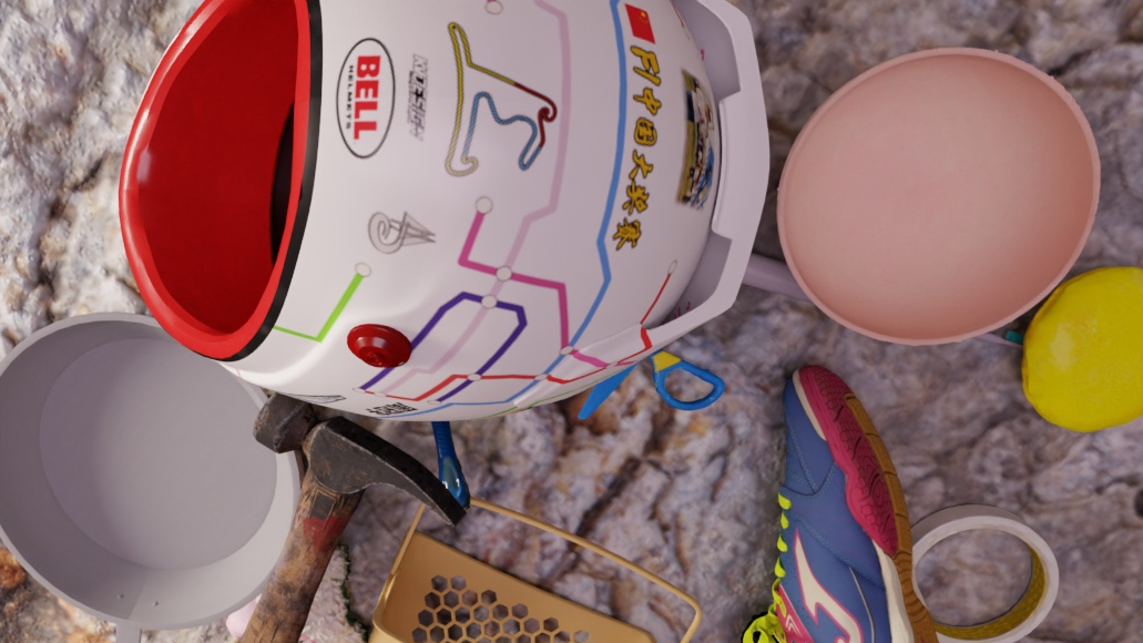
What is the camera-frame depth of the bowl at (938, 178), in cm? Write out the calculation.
Edge pixels: (777, 196), (1099, 196)
Physical size across the line of sight: about 17.2 cm
Apparent size = 1099 - 777 = 322 px
Focal length: about 1020 px
Depth = focal length * physical size / apparent size = 1020 * 17.2 / 322 = 54.5 cm
